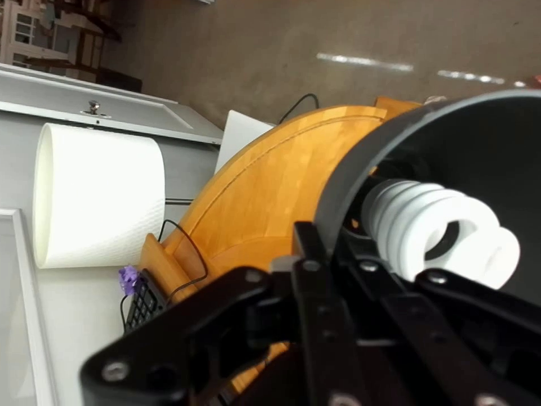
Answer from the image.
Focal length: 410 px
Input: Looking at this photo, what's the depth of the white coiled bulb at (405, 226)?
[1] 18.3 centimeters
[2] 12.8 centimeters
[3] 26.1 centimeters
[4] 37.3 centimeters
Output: 1
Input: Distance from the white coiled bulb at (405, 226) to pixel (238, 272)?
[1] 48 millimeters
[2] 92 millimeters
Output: 2
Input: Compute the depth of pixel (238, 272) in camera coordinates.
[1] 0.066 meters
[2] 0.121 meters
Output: 2
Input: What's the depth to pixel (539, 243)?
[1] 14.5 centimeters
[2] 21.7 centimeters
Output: 2
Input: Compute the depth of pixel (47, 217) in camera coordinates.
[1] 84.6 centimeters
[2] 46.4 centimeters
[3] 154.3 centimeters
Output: 1
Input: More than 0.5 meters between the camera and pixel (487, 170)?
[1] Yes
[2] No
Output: 2
